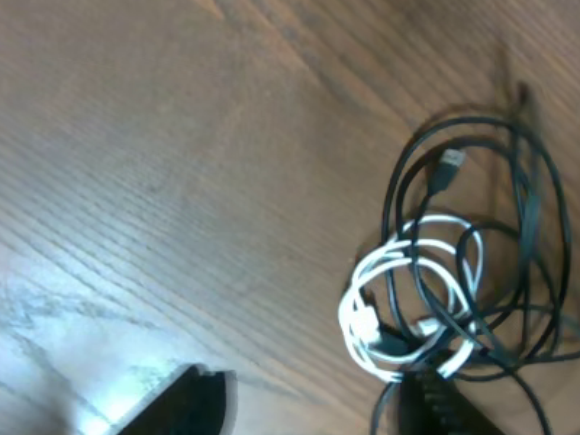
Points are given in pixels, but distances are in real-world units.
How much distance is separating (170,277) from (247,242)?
52 mm

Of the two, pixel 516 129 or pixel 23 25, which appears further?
pixel 516 129

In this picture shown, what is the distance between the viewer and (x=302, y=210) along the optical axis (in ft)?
1.004

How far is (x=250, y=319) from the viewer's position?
1.015 ft

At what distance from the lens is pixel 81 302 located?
292 mm

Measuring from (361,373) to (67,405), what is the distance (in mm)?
192

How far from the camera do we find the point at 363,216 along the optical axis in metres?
0.312

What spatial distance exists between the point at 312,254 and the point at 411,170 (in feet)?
0.285

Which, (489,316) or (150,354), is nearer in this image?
(150,354)

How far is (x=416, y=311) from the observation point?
1.071ft

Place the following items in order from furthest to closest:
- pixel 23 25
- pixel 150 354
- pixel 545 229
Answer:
pixel 545 229, pixel 150 354, pixel 23 25

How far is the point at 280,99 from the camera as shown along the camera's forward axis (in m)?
0.295

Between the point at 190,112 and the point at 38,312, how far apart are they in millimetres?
152

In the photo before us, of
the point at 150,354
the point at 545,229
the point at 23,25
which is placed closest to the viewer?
the point at 23,25

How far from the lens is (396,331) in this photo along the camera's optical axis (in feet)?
1.069

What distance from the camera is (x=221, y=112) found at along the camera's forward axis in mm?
291

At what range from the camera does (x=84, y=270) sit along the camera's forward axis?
0.290 meters

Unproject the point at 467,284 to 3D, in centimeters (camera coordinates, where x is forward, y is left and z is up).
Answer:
(32.7, -12.6, -4.8)

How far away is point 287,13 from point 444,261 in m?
0.193

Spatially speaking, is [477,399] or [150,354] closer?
[150,354]

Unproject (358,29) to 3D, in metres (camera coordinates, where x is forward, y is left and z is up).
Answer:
(0.297, -0.044, 0.119)

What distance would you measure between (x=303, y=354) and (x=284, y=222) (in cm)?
9.1

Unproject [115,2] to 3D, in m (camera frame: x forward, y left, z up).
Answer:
(0.275, 0.100, 0.123)
